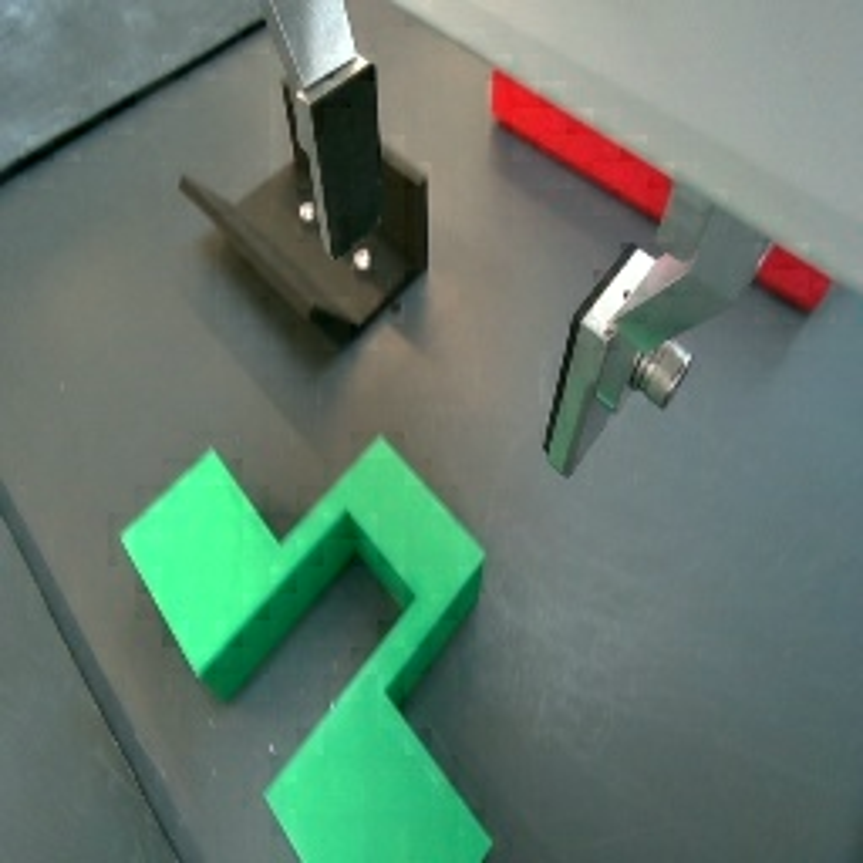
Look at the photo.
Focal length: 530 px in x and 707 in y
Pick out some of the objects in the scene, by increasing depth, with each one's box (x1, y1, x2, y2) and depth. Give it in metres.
- green zigzag block: [121, 438, 492, 863], 0.173 m
- black metal bracket: [179, 91, 428, 340], 0.332 m
- red block: [492, 71, 829, 310], 0.363 m

